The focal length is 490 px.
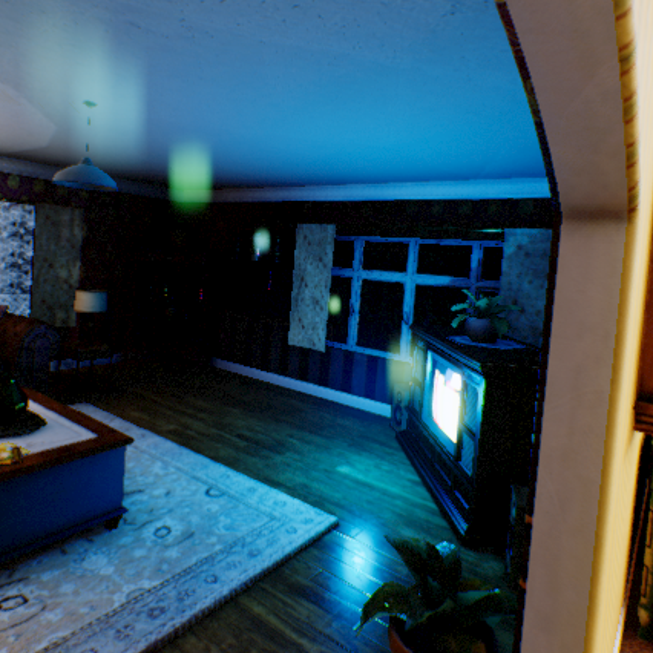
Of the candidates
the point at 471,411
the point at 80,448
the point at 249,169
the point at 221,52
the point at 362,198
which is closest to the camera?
the point at 221,52

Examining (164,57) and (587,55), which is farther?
(164,57)

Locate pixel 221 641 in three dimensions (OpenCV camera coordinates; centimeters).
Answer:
(-58, 168, 281)

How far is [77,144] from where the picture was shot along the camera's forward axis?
17.6 feet

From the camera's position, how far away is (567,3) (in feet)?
3.18

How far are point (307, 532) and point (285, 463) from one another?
131 cm

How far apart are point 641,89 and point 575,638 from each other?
1726 mm

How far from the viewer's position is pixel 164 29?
232 cm

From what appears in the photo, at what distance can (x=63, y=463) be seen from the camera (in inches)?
127

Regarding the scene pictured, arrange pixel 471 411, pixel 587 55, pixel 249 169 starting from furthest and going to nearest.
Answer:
pixel 249 169, pixel 471 411, pixel 587 55

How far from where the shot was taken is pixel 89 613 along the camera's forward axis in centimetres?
284

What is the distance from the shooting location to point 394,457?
18.3ft

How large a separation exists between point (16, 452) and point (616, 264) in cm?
343

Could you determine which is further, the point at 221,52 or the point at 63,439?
the point at 63,439

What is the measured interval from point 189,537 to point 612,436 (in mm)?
2973

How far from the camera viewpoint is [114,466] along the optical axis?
3.54m

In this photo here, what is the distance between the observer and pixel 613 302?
163 cm

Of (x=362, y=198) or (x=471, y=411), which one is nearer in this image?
(x=471, y=411)

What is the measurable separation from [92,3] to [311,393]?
20.4ft

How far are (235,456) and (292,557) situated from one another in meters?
1.76

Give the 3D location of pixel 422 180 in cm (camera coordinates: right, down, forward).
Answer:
(121, -189, 618)

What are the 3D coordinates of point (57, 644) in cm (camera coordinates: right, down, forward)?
(-138, 160, 261)

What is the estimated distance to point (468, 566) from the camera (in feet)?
12.3
